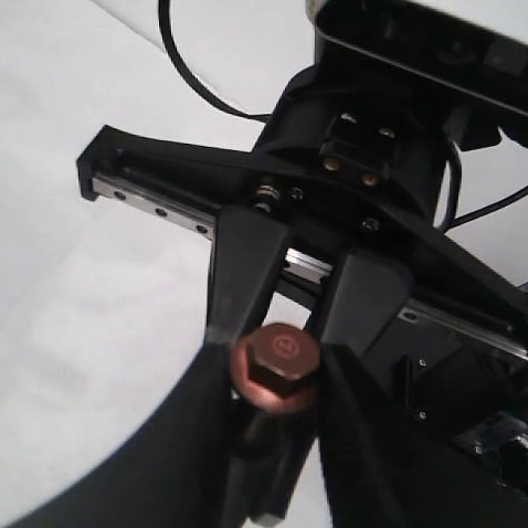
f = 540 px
Operator: Hey, how wide's the copper bolt at 275,359 in cm?
Robot: To grasp the copper bolt at 275,359, the gripper must open about 1.7 centimeters.
